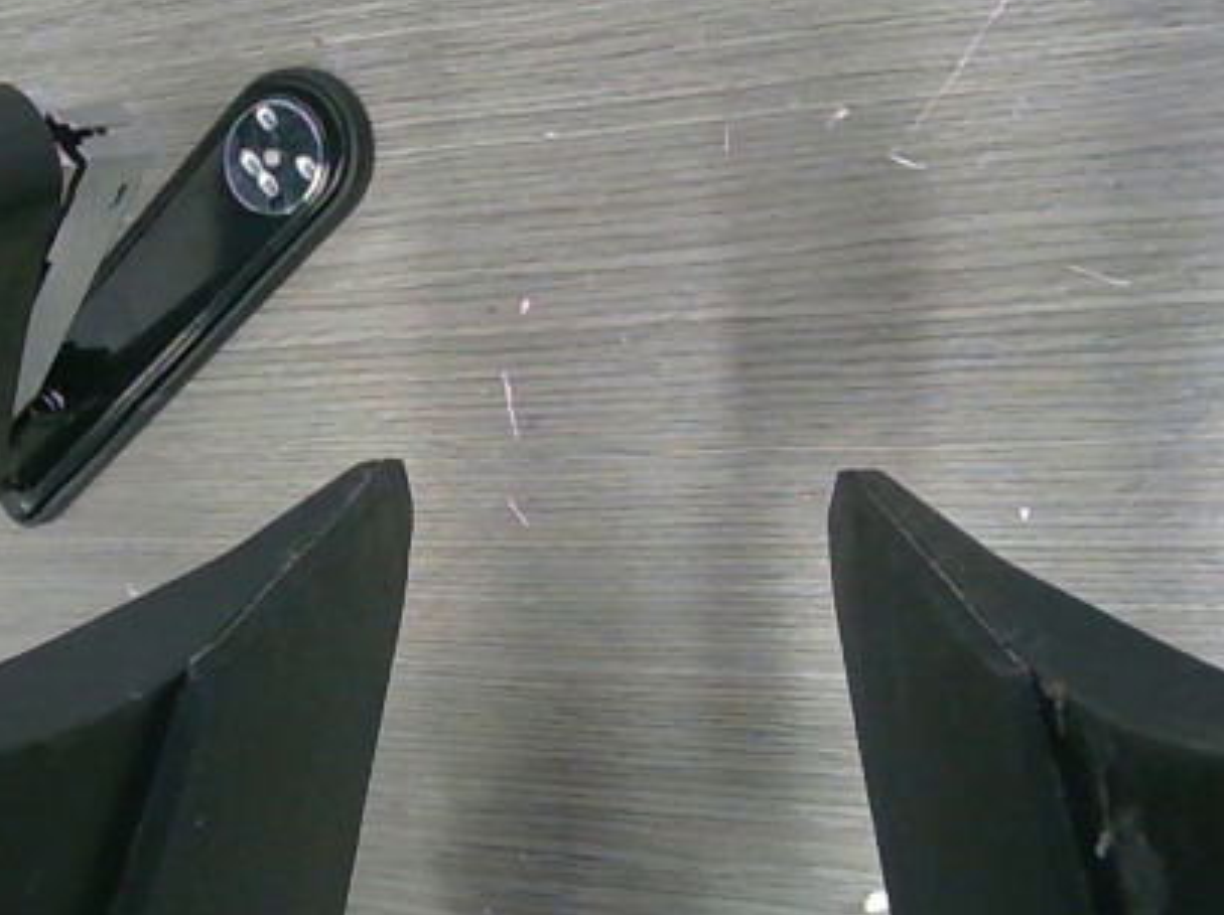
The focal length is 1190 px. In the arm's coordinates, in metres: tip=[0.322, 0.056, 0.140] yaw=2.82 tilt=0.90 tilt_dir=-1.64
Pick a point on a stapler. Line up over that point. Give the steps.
Stapler: pixel (34, 354)
Going straight down, the gripper lands at: (797, 419)
Offset right in the picture ≈ -0.169 m
Offset up in the picture ≈ 0.015 m
Picture right, in the arm's axes = (cos(yaw), sin(yaw)) = (cos(2.82), sin(2.82)) = (-0.949, 0.316)
Picture up, in the arm's axes = (-sin(yaw), cos(yaw)) = (-0.316, -0.949)
Move = offset right × picture right + offset up × picture up = -0.169 × (-0.949, 0.316) + 0.015 × (-0.316, -0.949) = (0.156, -0.068) m
New position = tip + move = (0.322, 0.056) + (0.156, -0.068) = (0.478, -0.012) m
Distance to move = √(0.156² + (-0.068)²) = 0.170 m
Lined up already (within 0.02 m)? 0.170 ≥ 0.02, so no
